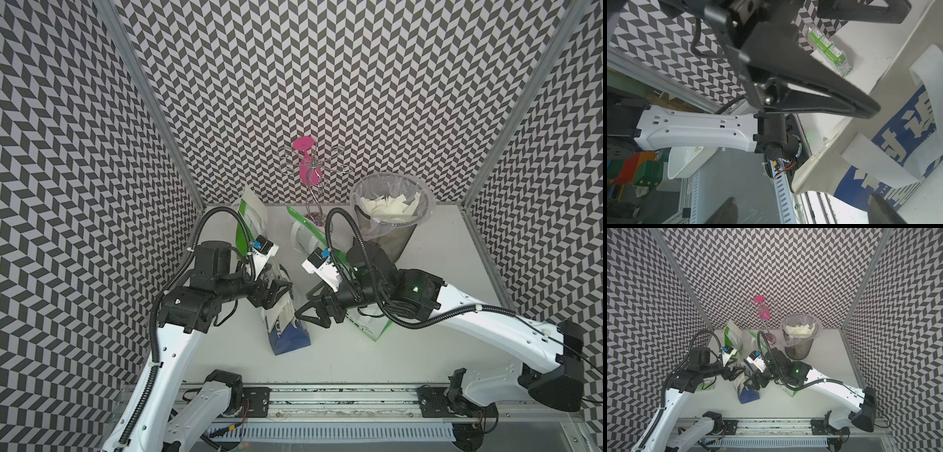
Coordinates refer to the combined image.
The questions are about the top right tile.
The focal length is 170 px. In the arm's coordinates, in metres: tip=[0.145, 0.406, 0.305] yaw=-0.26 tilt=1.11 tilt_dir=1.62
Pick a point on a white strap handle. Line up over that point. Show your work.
White strap handle: pixel (941, 110)
Spot straight below the gripper: (877, 219)
Offset right in the image ≈ 0.109 m
Offset up in the image ≈ 0.087 m
Image right, in the arm's axes = (cos(yaw), sin(yaw)) = (cos(-0.26), sin(-0.26)) = (0.966, -0.257)
Image up, in the arm's axes = (-sin(yaw), cos(yaw)) = (0.257, 0.966)
Move = offset right · image right + offset up · image up = 0.109 · (0.966, -0.257) + 0.087 · (0.257, 0.966) = (0.128, 0.056) m
Target = tip + move = (0.145, 0.406) + (0.128, 0.056) = (0.273, 0.462) m
Distance to move = √(0.128² + 0.056²) = 0.140 m
Already lined up (within 0.02 m)? 0.140 ≥ 0.02, so no
